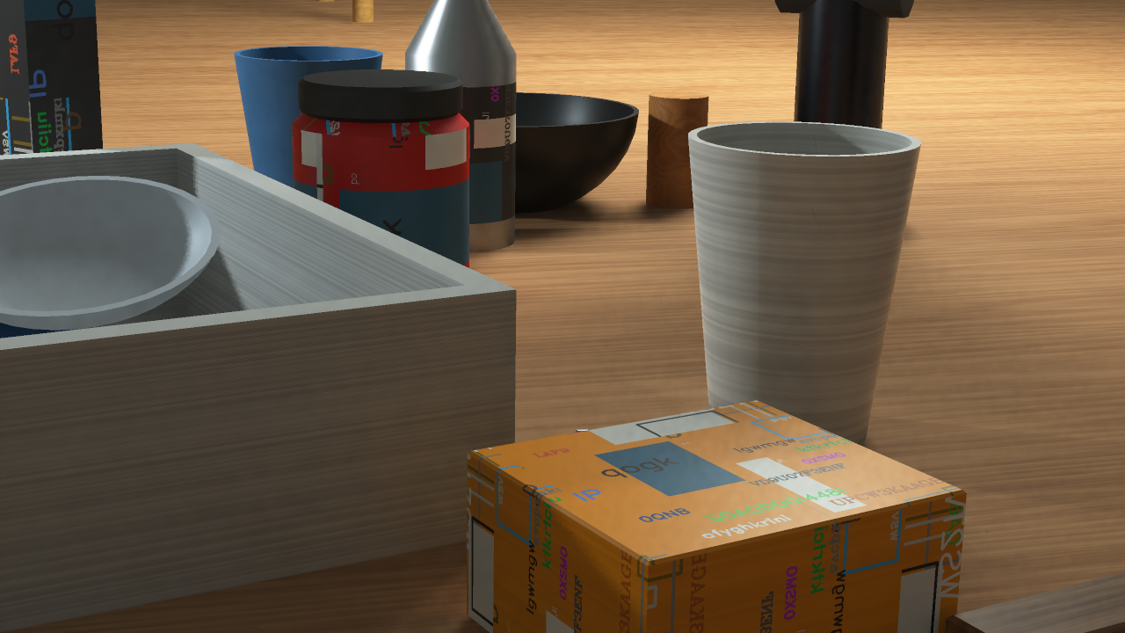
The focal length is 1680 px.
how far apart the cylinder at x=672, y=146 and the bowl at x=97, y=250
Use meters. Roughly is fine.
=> about 0.49 metres
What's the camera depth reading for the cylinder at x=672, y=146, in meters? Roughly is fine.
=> about 0.99 metres
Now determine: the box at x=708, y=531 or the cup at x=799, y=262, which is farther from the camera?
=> the cup
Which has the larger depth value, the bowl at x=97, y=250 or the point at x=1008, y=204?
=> the point at x=1008, y=204
